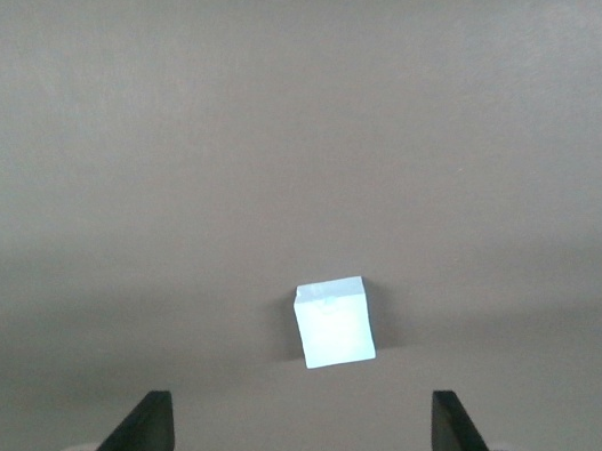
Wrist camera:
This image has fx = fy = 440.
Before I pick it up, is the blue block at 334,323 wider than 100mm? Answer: no
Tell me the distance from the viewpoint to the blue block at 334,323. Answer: ~367mm
